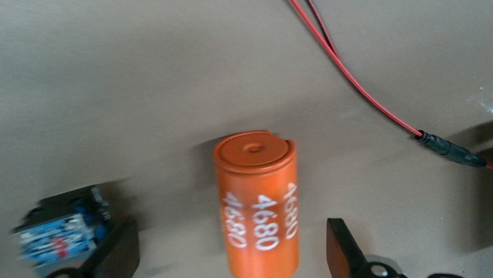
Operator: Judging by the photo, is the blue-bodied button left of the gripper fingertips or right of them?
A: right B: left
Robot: B
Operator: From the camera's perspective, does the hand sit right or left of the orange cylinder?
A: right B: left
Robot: B
